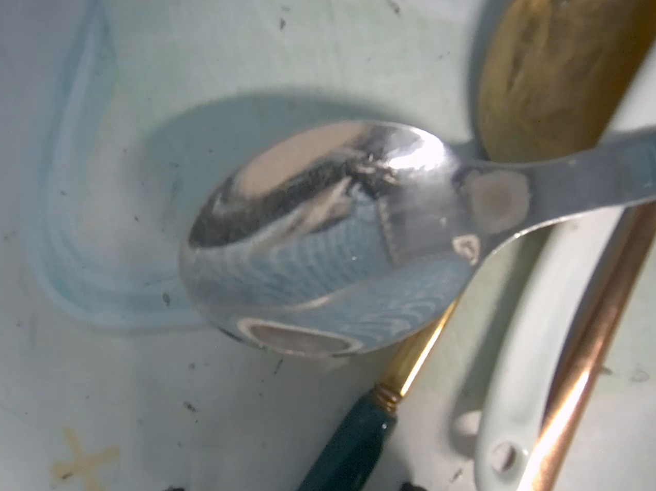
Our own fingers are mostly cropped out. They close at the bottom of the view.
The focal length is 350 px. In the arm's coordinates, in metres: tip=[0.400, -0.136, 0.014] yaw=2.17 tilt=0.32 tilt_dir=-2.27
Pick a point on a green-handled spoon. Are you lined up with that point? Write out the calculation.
Green-handled spoon: at (353, 444)
Spot straight below the gripper: (294, 483)
Offset right in the picture ≈ 0.016 m
Offset up in the picture ≈ 0.013 m
Picture right, in the arm's axes = (cos(yaw), sin(yaw)) = (cos(2.17), sin(2.17)) = (-0.564, 0.826)
Picture up, in the arm's axes = (-sin(yaw), cos(yaw)) = (-0.826, -0.564)
Move = offset right × picture right + offset up × picture up = 0.016 × (-0.564, 0.826) + 0.013 × (-0.826, -0.564) = (-0.020, 0.006) m
Goal = tip + move = (0.400, -0.136) + (-0.020, 0.006) = (0.380, -0.130) m
Distance to move = √((-0.020)² + 0.006²) = 0.021 m
Lined up (within 0.02 m)? 0.021 ≥ 0.02, so no
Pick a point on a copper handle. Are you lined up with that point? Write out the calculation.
Copper handle: at (583, 368)
Spot straight below the gripper: (294, 483)
Offset right in the picture ≈ 0.068 m
Offset up in the picture ≈ 0.035 m
Picture right, in the arm's axes = (cos(yaw), sin(yaw)) = (cos(2.17), sin(2.17)) = (-0.564, 0.826)
Picture up, in the arm's axes = (-sin(yaw), cos(yaw)) = (-0.826, -0.564)
Move = offset right × picture right + offset up × picture up = 0.068 × (-0.564, 0.826) + 0.035 × (-0.826, -0.564) = (-0.067, 0.036) m
Goal = tip + move = (0.400, -0.136) + (-0.067, 0.036) = (0.333, -0.100) m
Distance to move = √((-0.067)² + 0.036²) = 0.076 m
Lined up (within 0.02 m)? 0.076 ≥ 0.02, so no
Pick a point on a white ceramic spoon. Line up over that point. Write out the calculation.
White ceramic spoon: at (522, 351)
Spot straight below the gripper: (294, 483)
Offset right in the picture ≈ 0.054 m
Offset up in the picture ≈ 0.038 m
Picture right, in the arm's axes = (cos(yaw), sin(yaw)) = (cos(2.17), sin(2.17)) = (-0.564, 0.826)
Picture up, in the arm's axes = (-sin(yaw), cos(yaw)) = (-0.826, -0.564)
Move = offset right × picture right + offset up × picture up = 0.054 × (-0.564, 0.826) + 0.038 × (-0.826, -0.564) = (-0.062, 0.023) m
Goal = tip + move = (0.400, -0.136) + (-0.062, 0.023) = (0.338, -0.113) m
Distance to move = √((-0.062)² + 0.023²) = 0.066 m
Already lined up (within 0.02 m)? 0.066 ≥ 0.02, so no
